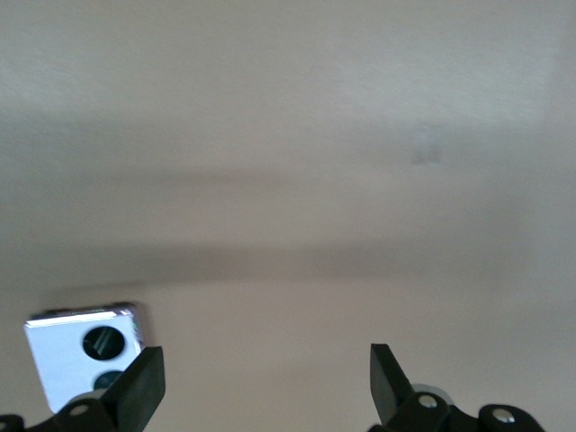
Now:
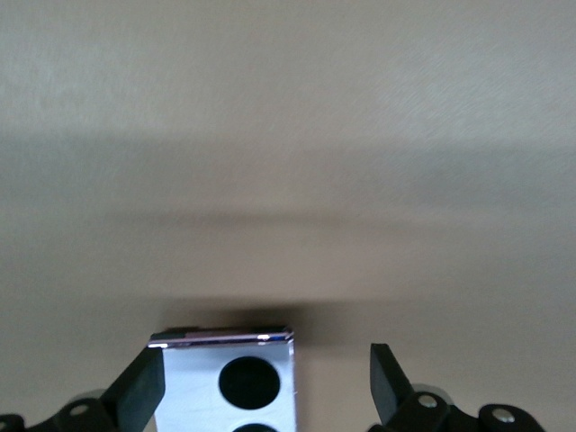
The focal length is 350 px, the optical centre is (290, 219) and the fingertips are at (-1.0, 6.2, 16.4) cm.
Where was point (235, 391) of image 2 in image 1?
[95, 349]
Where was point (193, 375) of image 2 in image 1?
[63, 340]
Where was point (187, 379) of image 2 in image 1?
[58, 343]
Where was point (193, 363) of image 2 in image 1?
[62, 332]
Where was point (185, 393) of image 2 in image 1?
[58, 353]
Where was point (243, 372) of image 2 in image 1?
[99, 336]
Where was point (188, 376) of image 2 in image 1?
[59, 341]
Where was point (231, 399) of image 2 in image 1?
[92, 354]
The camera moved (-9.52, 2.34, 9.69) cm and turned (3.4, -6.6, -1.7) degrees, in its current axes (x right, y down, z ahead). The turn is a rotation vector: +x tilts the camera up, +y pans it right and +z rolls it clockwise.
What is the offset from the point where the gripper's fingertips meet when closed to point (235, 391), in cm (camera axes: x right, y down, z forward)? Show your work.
Match in image 1: (95, 349)
Lens distortion: small
With the camera's turn undone = (95, 349) rotated by (-3.4, 6.6, 1.7) degrees = (137, 360)
Parallax in x = 137 - 235 = -98 px
Pixels from centre = 137 - 290 = -153 px
Depth = (focal length * move right - pixels from centre * move ahead) / parallax = (350 * (-9.52) - (-153) * 9.69) / (-98) = (-3332 - (-1482.57)) / (-98) = -1849.43 / (-98) = 18.9 cm
Right of the camera = (x - centre x) * depth / focal length = (235 - 290) * 18.9 / 350 = -3.0 cm
Down from the camera = (y - centre y) * depth / focal length = (391 - 219) * 18.9 / 350 = 9.3 cm
Offset = (right, down, depth) - fingertips = (-3.0, 9.3, 18.9) - (-1.0, 6.2, 16.4) = (-2.0, 3.1, 2.5) cm
Is that point where the fingertips would close? no
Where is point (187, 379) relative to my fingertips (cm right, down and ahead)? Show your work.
Match in image 1: (58, 343)
Lens distortion: small
With the camera's turn undone = (58, 343) rotated by (-3.4, 6.6, 1.7) degrees = (104, 352)
Parallax in x = 104 - 187 = -83 px
Pixels from centre = 104 - 290 = -186 px
Depth = (focal length * move right - pixels from centre * move ahead) / parallax = (350 * (-9.52) - (-186) * 9.69) / (-83) = (-3332 - (-1802.34)) / (-83) = -1529.66 / (-83) = 18.4 cm
Right of the camera = (x - centre x) * depth / focal length = (187 - 290) * 18.4 / 350 = -5.4 cm
Down from the camera = (y - centre y) * depth / focal length = (379 - 219) * 18.4 / 350 = 8.4 cm
Offset = (right, down, depth) - fingertips = (-5.4, 8.4, 18.4) - (-1.0, 6.2, 16.4) = (-4.4, 2.2, 2.0) cm
Is that point where the fingertips would close? no
